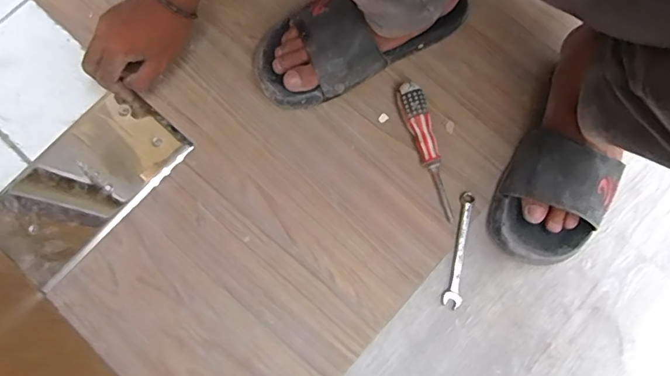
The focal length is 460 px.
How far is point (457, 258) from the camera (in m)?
0.54
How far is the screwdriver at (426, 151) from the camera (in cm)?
55.0
